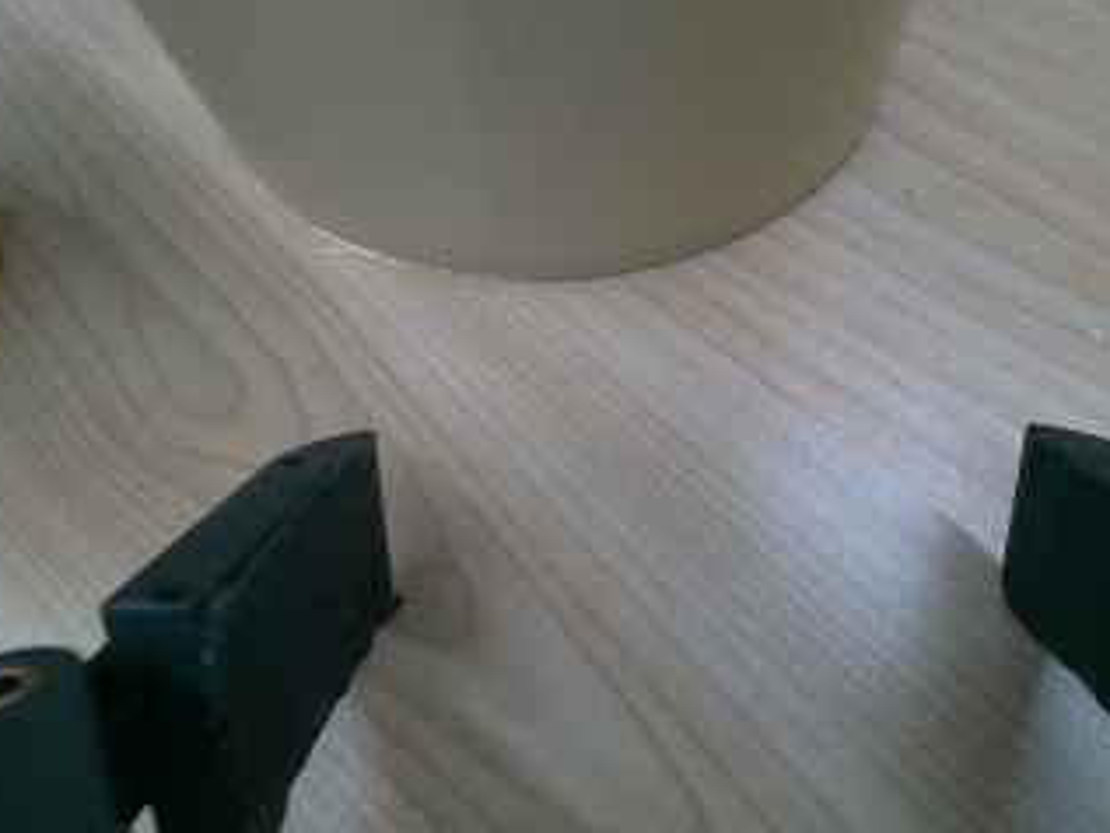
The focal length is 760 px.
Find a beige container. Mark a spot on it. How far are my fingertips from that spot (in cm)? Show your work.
Where the fingertips would meet: pixel (692, 457), depth: about 11.2 cm
Beige container: pixel (540, 113), depth: about 9.5 cm
Forward = object depth - fingertip depth = 9.5 - 11.2 = -1.7 cm
Right of the fingertips: about -2.0 cm
Down from the fingertips: about -4.4 cm
Distance = sqrt(forward^2 + right^2 + down^2) = sqrt((-1.7)^2 + (-2.0)^2 + (-4.4)^2) = 5.1 cm
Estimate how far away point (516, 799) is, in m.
0.088
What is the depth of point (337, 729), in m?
0.092
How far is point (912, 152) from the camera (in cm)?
13.9
